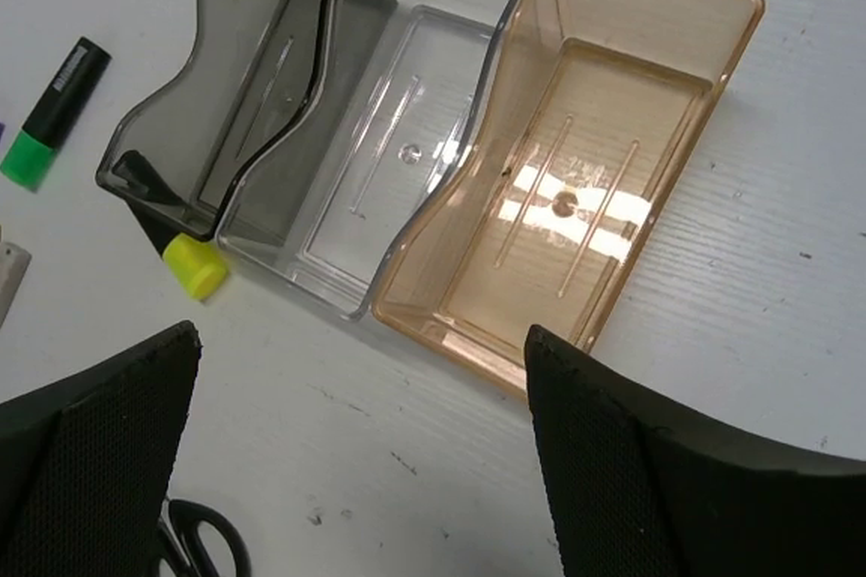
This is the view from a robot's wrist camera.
forward fingertip travel left to the yellow highlighter (cm) ... 12.6
the black-handled scissors offset left or right of the gripper (cm) ... left 10.3
range to the black-handled scissors (cm) ... 31.5
TCP lateral offset to the yellow highlighter (cm) ... left 9.8
